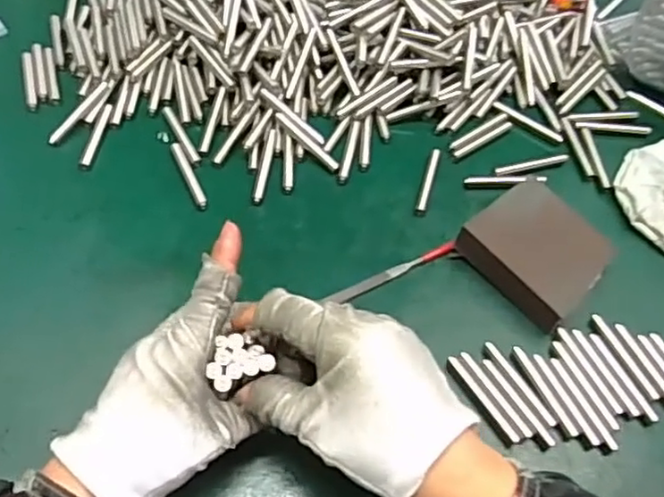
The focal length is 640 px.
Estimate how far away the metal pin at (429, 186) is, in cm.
44.9
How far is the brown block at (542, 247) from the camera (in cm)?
40.0
